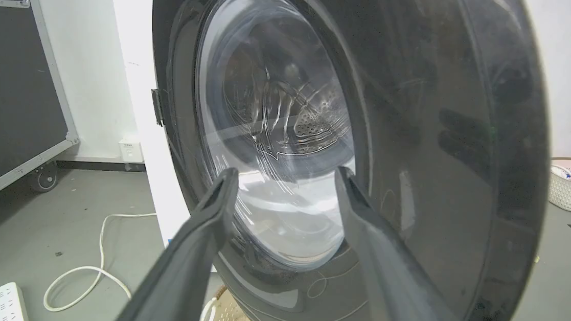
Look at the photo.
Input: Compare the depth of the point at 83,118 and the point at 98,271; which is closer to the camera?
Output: the point at 98,271
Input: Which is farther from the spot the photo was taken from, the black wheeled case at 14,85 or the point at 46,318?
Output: the black wheeled case at 14,85
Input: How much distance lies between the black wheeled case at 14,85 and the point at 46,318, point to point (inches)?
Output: 29.2in
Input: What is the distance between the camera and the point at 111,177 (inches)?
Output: 43.8in
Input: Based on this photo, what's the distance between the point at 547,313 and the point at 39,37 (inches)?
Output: 70.5in
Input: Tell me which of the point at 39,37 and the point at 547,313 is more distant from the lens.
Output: the point at 39,37
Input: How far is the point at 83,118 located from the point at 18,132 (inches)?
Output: 9.6in
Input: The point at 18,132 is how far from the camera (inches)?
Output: 32.4in
